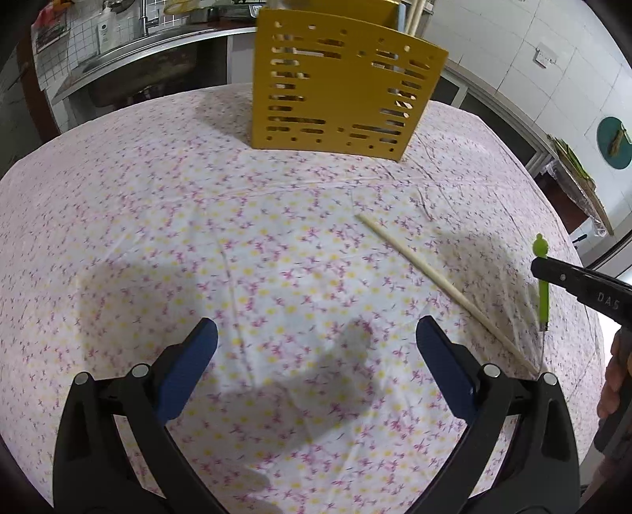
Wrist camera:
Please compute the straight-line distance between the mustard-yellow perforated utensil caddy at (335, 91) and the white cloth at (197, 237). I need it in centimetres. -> 14.9
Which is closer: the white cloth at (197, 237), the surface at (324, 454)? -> surface at (324, 454)
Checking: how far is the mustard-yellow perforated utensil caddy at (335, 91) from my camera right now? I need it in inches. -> 6.3
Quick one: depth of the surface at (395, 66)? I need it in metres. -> 0.141
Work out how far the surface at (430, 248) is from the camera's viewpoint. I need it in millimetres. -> 176
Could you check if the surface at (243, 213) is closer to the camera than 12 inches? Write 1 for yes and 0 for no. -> 1
